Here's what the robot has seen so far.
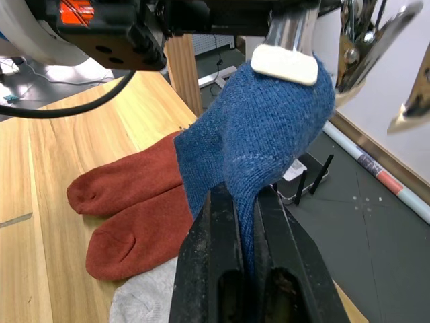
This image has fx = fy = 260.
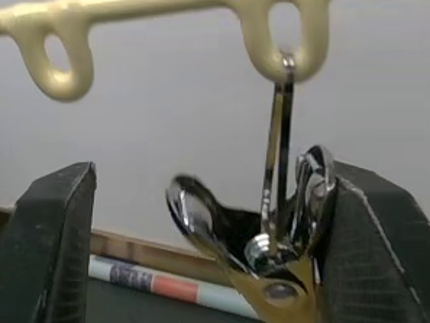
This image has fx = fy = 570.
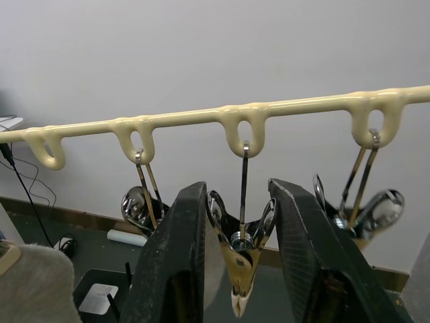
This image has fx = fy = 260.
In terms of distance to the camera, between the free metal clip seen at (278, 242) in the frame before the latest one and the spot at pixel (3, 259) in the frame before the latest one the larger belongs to the free metal clip seen at (278, 242) in the frame before the latest one.
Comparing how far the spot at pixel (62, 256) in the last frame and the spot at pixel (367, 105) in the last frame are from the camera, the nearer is the spot at pixel (367, 105) in the last frame.
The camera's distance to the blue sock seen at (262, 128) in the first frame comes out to 8.2 cm.
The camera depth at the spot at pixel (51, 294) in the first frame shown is 26.1 cm.
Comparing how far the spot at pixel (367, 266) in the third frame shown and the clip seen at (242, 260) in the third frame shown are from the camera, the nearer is the spot at pixel (367, 266) in the third frame shown.
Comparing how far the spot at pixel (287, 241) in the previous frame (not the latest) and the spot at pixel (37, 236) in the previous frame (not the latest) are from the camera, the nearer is the spot at pixel (37, 236) in the previous frame (not the latest).
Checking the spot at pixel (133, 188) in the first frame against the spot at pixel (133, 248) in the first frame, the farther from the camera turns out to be the spot at pixel (133, 188) in the first frame.
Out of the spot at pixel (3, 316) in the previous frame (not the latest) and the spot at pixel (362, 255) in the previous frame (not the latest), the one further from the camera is the spot at pixel (362, 255) in the previous frame (not the latest).
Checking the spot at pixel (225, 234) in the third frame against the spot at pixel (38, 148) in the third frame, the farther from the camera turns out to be the spot at pixel (38, 148) in the third frame.
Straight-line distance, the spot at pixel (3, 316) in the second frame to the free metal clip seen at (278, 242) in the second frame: 5.3 cm.
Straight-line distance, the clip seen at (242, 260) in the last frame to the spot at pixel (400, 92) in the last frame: 8.7 cm.
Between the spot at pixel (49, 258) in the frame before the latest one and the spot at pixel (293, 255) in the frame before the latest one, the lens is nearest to the spot at pixel (49, 258) in the frame before the latest one.
